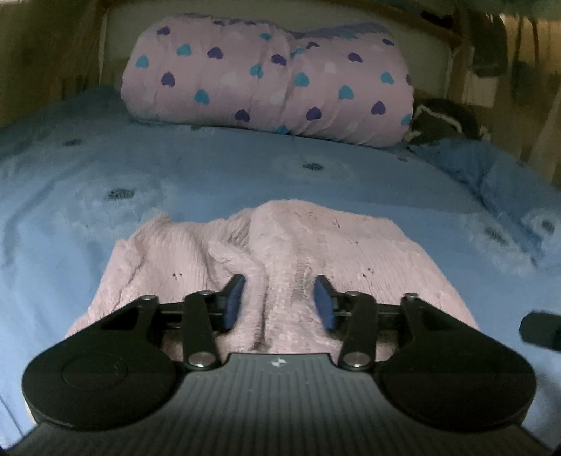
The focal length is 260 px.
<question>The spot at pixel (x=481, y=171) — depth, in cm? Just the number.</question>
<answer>57.3</answer>
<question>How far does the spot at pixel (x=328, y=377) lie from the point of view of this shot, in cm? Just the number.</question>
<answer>5.4</answer>
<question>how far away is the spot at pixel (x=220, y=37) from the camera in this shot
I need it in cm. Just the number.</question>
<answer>57.6</answer>
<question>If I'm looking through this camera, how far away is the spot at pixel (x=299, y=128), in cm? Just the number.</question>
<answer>68.8</answer>
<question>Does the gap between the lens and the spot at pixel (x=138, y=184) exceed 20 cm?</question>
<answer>yep</answer>
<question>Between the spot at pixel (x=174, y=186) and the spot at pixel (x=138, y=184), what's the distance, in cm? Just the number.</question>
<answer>5.7</answer>
